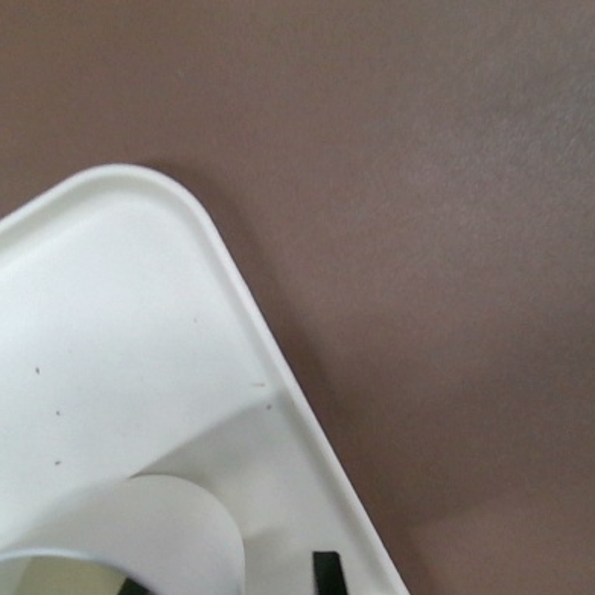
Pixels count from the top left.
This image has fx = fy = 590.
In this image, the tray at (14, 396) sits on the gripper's left.
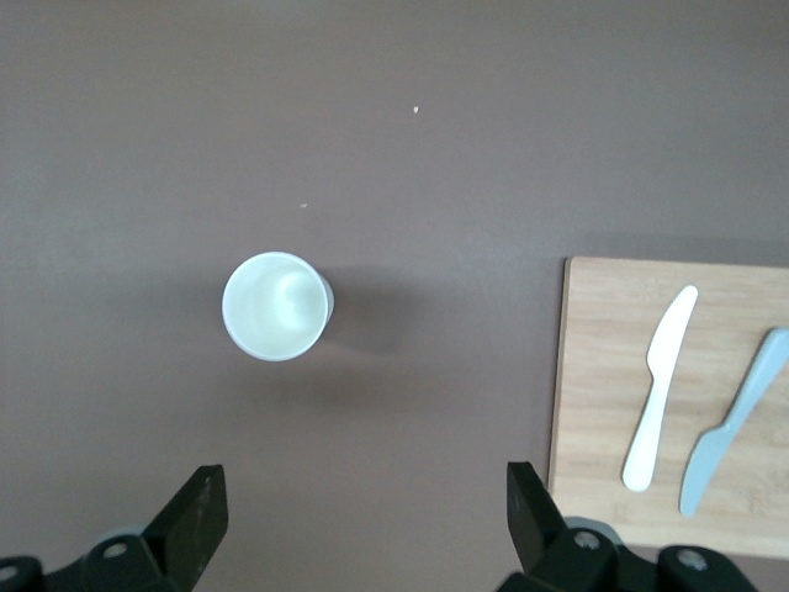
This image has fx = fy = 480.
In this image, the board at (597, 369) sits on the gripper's right.
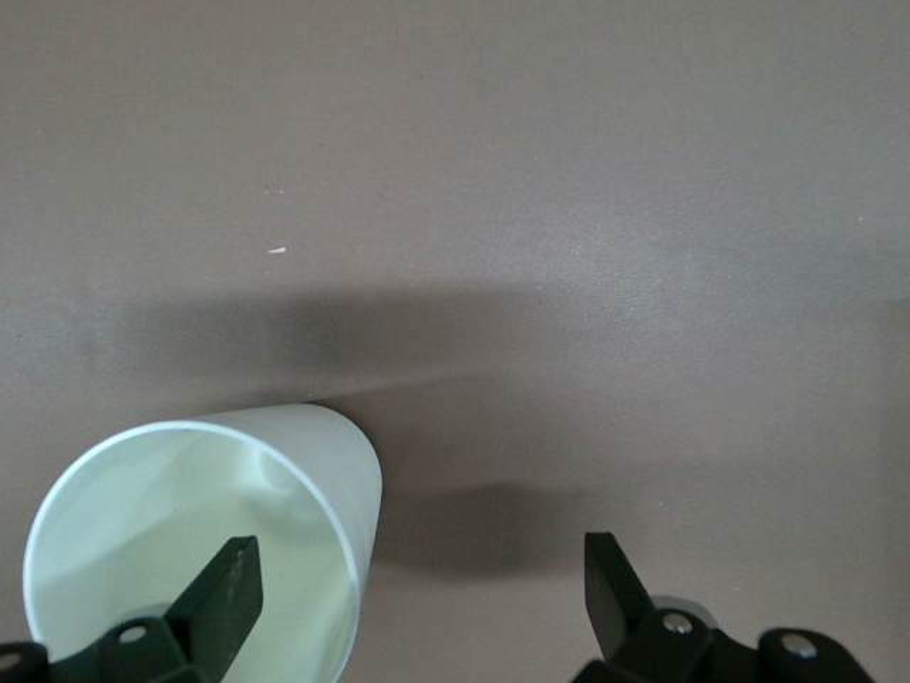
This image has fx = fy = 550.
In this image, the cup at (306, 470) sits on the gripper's left.
